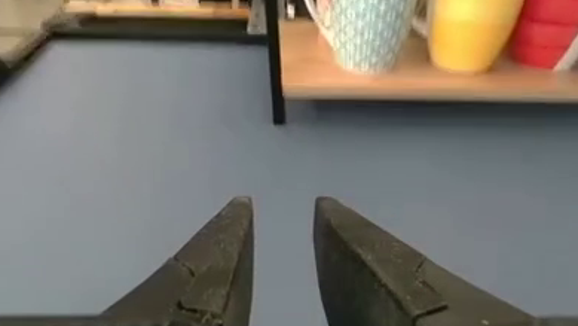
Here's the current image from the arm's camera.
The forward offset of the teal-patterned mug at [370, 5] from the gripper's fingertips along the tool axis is 14 in.
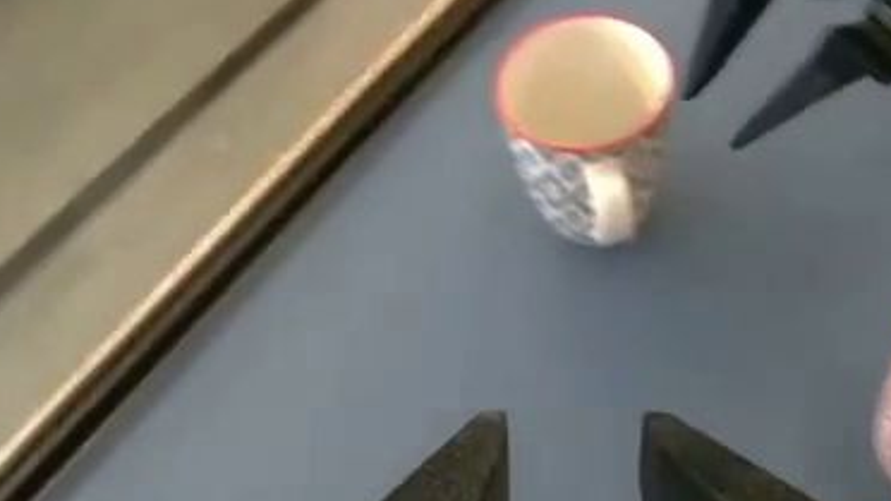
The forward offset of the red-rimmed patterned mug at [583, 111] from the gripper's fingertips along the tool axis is 12 in.
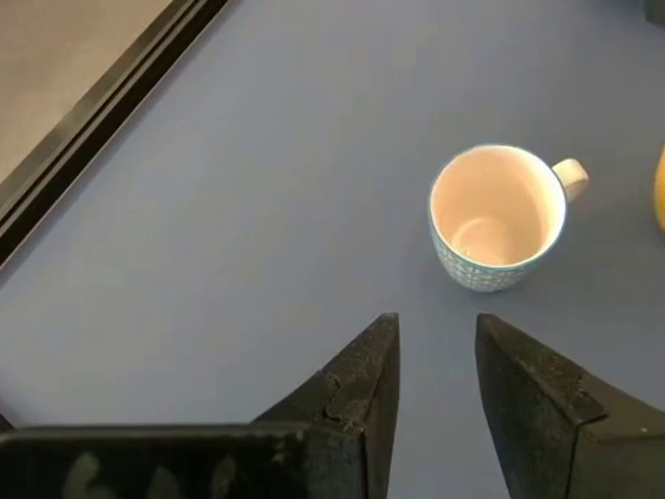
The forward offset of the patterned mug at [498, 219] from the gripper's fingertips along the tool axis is 10 in.
